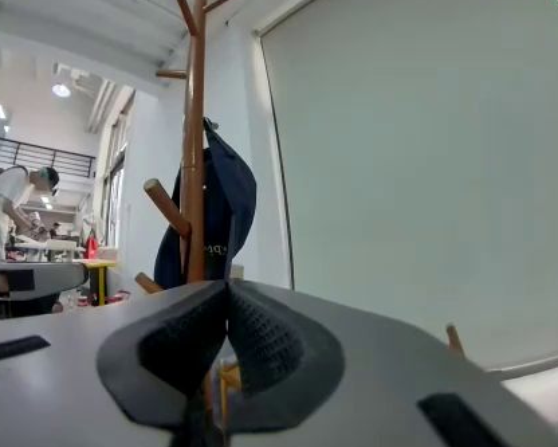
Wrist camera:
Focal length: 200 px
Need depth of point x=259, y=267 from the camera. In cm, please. 92
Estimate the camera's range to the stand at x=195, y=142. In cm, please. 26
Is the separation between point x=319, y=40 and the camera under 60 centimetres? no
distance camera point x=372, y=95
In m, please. 0.85
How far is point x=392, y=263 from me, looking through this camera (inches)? 34
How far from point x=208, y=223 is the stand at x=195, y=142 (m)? 0.12
